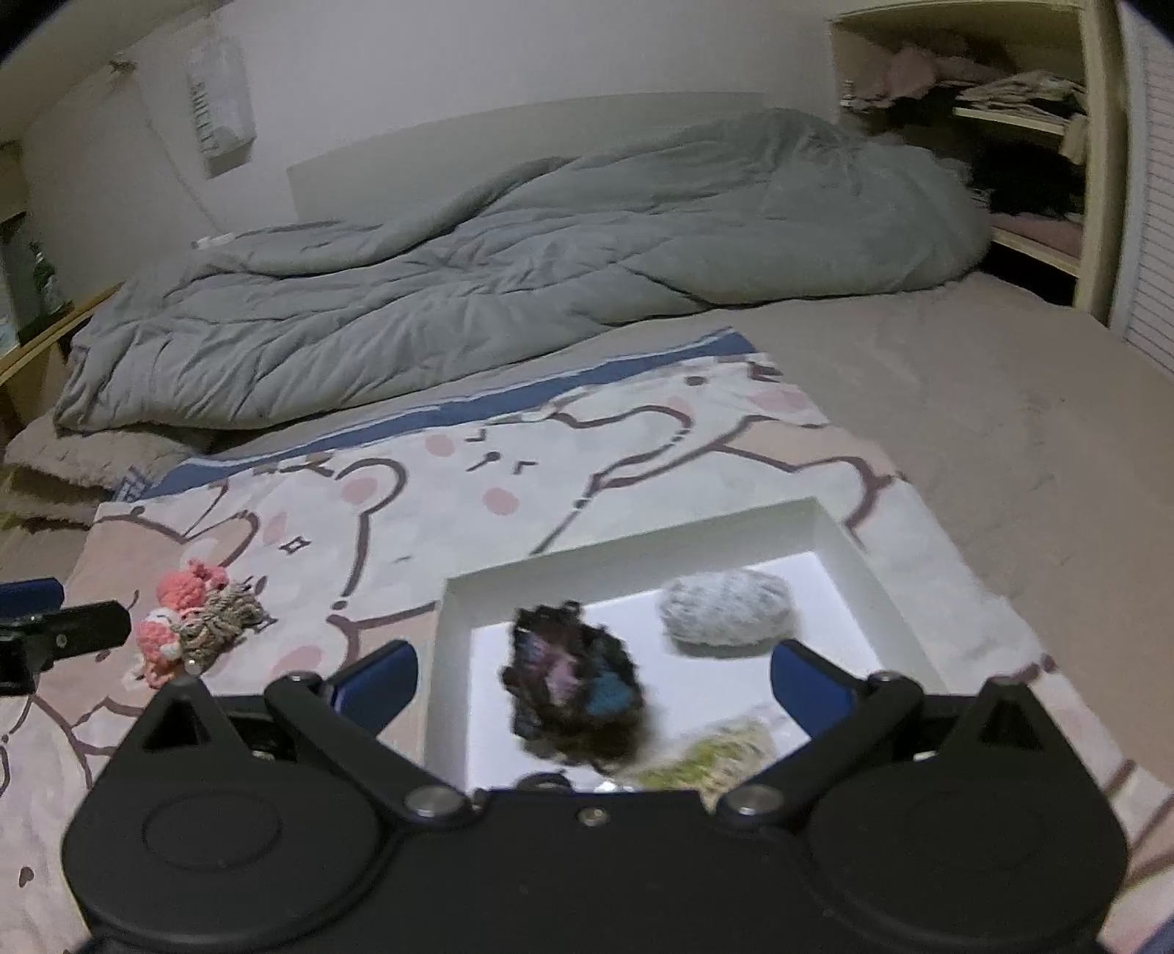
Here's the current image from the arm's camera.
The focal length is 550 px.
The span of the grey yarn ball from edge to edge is 4.6 cm.
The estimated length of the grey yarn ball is 8.0 cm.
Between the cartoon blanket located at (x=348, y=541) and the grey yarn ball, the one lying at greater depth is the cartoon blanket.
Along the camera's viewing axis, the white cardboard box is 32.6 cm out.
